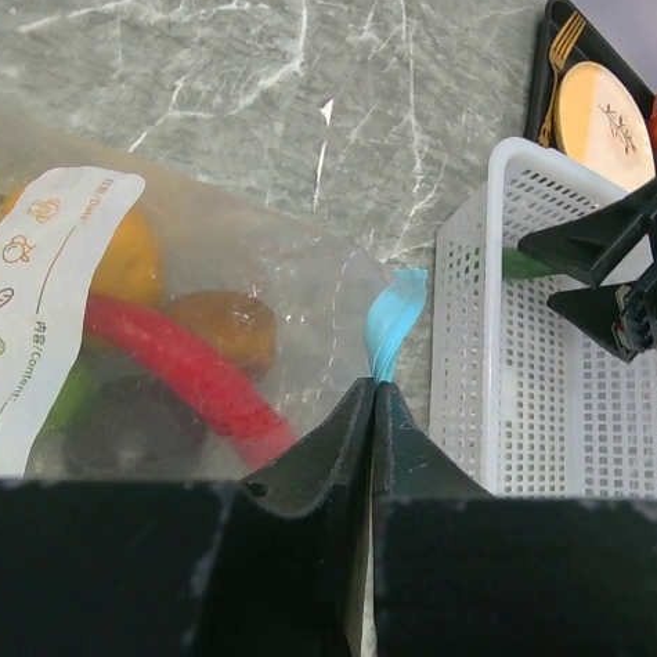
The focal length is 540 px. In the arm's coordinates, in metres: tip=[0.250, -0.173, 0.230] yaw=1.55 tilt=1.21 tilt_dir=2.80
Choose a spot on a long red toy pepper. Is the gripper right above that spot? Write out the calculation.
Long red toy pepper: at (144, 335)
Spot straight below the gripper: (168, 415)
Offset right in the image ≈ -0.018 m
Offset up in the image ≈ 0.041 m
Image right, in the arm's axes = (cos(yaw), sin(yaw)) = (cos(1.55), sin(1.55)) = (0.021, 1.000)
Image up, in the arm's axes = (-sin(yaw), cos(yaw)) = (-1.000, 0.021)
Move = offset right × image right + offset up × image up = -0.018 × (0.021, 1.000) + 0.041 × (-1.000, 0.021) = (-0.041, -0.017) m
Target = tip + move = (0.250, -0.173) + (-0.041, -0.017) = (0.209, -0.190) m
Distance to move = √((-0.041)² + (-0.017)²) = 0.044 m
Lined up (within 0.02 m)? 0.044 ≥ 0.02, so no
